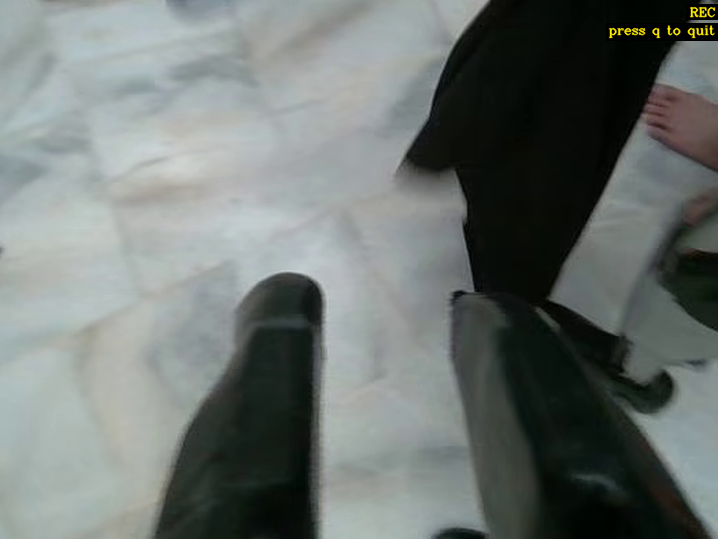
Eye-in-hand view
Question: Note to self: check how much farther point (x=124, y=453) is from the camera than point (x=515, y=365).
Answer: 647 mm

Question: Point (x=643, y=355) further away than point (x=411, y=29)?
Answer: no

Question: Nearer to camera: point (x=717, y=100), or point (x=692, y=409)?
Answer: point (x=692, y=409)

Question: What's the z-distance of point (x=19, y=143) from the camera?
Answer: 865 mm

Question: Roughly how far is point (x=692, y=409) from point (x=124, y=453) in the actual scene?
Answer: 709 mm

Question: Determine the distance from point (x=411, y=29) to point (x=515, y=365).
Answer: 926 mm

